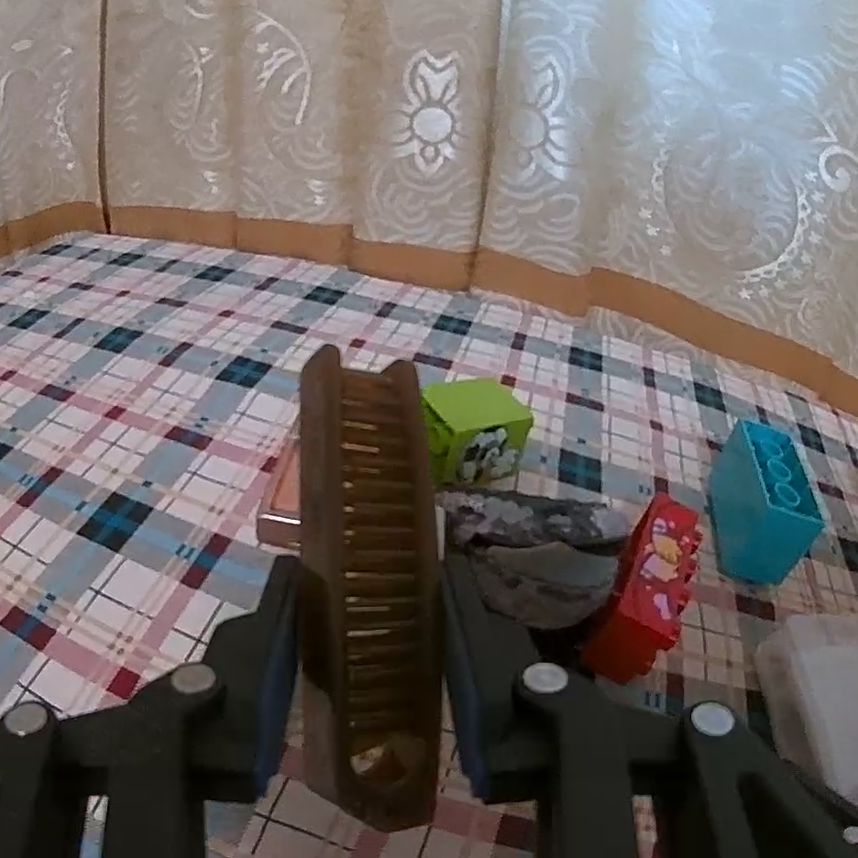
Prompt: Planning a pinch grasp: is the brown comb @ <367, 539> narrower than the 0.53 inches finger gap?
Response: No

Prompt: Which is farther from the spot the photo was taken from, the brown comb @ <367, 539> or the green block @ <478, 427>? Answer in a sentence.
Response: Of the brown comb @ <367, 539> and the green block @ <478, 427>, the camera is farther from the green block.

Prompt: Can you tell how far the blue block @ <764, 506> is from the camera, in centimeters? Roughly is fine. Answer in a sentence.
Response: From where the picture was taken, the blue block @ <764, 506> is about 17 centimeters away.

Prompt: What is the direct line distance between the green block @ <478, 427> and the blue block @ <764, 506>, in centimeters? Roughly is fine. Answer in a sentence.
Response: The straight-line distance between the green block @ <478, 427> and the blue block @ <764, 506> is 12 centimeters.

